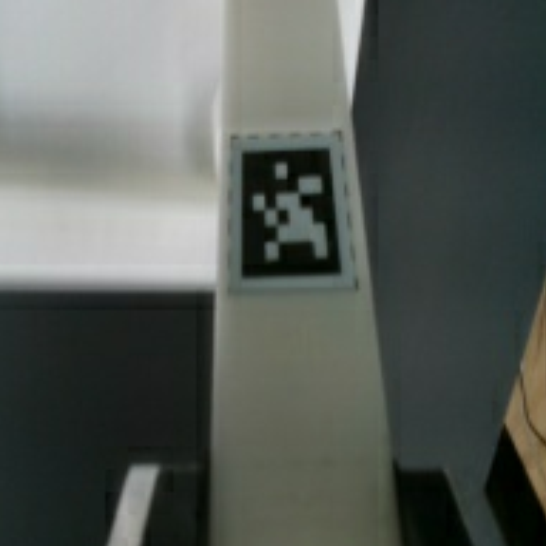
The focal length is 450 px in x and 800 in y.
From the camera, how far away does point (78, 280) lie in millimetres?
215

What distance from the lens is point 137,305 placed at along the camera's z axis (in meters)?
0.260

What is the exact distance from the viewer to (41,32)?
20.4 cm

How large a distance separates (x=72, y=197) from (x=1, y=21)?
0.053m

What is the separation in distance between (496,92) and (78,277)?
0.231 meters

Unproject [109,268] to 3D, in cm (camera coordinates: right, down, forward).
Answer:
(-7.8, -0.1, 21.5)

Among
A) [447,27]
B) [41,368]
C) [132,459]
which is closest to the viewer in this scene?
[447,27]

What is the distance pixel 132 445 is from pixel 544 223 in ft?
0.914

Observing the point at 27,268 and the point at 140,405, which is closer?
the point at 27,268

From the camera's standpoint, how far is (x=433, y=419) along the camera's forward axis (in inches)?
13.11

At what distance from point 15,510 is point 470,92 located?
0.317 m

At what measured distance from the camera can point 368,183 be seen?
0.261 metres

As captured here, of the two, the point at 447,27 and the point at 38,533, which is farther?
the point at 38,533

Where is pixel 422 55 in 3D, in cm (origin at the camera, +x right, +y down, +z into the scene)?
(8.0, -6.6, 24.1)

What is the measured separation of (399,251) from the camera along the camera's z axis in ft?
0.918

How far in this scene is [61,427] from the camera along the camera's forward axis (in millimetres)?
279

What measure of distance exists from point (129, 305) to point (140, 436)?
0.059 m

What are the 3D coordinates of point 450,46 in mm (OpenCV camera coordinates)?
(95, -68, 242)

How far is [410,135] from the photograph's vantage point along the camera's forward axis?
0.838ft

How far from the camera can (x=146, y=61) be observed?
0.215 m

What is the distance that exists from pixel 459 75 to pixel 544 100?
0.187 feet

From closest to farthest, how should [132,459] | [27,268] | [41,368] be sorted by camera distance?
[27,268]
[41,368]
[132,459]

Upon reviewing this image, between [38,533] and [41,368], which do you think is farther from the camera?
[38,533]
